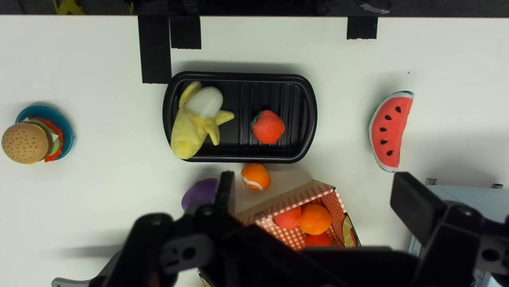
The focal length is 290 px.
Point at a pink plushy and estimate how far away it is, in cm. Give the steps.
Location: (287, 219)
Edges: (276, 224), (300, 216)
Size in the image = √((300 - 276)² + (224 - 216)²) = 25 px
Actual size ≈ 4.6 cm
Depth = focal length · actual size / size in the image = 290 · 4.6 / 25 = 53.4 cm
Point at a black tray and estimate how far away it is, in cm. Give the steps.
Location: (294, 153)
Edges: (238, 162), (240, 72)
Size in the image = √((240 - 238)² + (162 - 72)²) = 90 px
Actual size ≈ 15.4 cm
Depth = focal length · actual size / size in the image = 290 · 15.4 / 90 = 49.6 cm
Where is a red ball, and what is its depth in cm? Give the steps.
Location: (317, 240)
Edges: (304, 240), (329, 239)
Size in the image = √((329 - 304)² + (240 - 239)²) = 25 px
Actual size ≈ 4.6 cm
Depth = focal length · actual size / size in the image = 290 · 4.6 / 25 = 53.4 cm
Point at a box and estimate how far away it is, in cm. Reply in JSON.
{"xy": [335, 199], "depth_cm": 46.7}
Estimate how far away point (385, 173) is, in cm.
55.2
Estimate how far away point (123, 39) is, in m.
0.475
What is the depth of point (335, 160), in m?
0.543
